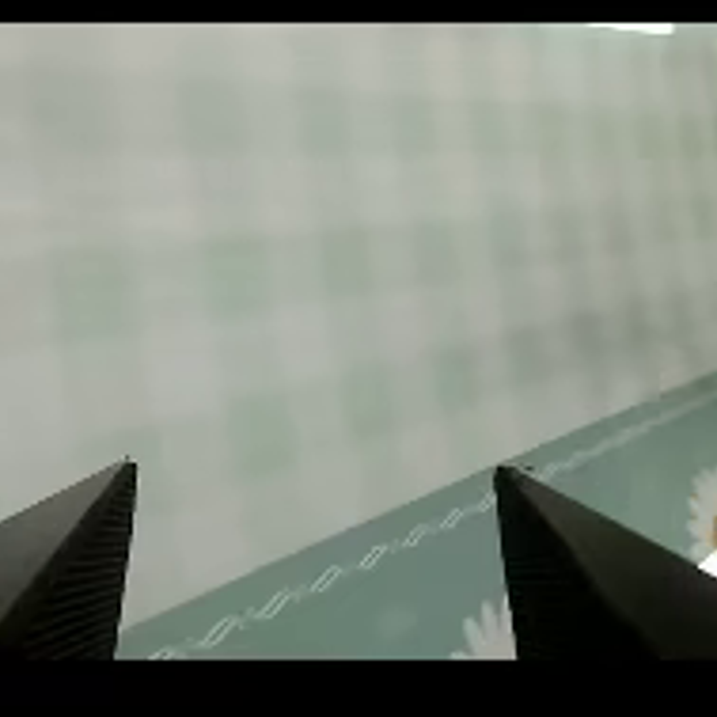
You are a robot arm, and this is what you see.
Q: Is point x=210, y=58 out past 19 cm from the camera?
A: yes
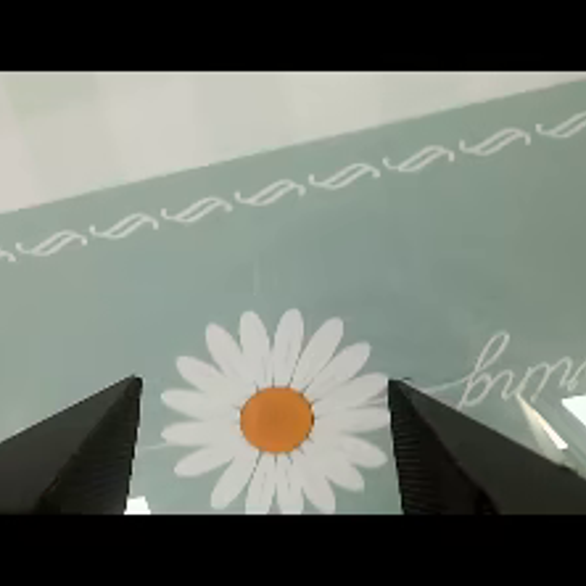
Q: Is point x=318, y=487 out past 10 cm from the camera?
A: yes
